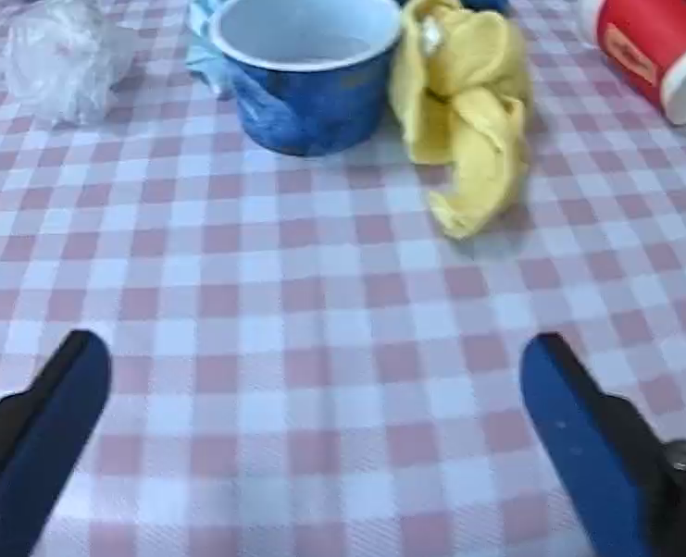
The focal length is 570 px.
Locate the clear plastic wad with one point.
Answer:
(68,58)

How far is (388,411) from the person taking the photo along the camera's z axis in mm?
170

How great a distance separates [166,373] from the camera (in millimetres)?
176

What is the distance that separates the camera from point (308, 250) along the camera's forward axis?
8.24 inches

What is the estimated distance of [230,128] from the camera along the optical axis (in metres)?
0.253

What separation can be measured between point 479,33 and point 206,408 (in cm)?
17.7

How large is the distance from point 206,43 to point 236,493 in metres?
0.218

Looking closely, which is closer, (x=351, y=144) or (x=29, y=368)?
(x=29, y=368)

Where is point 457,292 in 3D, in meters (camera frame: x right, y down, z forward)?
(0.040, 0.006, 0.198)

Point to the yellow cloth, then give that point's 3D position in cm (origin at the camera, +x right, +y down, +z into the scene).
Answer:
(466, 91), at (5.3, -7.7, 22.4)

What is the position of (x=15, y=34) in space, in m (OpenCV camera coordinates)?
(-0.155, -0.110, 0.217)

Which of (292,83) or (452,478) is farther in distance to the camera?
(292,83)

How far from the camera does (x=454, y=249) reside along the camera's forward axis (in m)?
0.210

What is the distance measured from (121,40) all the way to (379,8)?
127 millimetres

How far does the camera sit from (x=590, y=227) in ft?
0.709

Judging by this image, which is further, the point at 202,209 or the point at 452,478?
the point at 202,209

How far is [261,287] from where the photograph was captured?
0.651 ft

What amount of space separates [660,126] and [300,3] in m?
0.199

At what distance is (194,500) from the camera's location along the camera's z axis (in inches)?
5.94

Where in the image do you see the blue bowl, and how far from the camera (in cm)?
[308,76], 20.1 cm
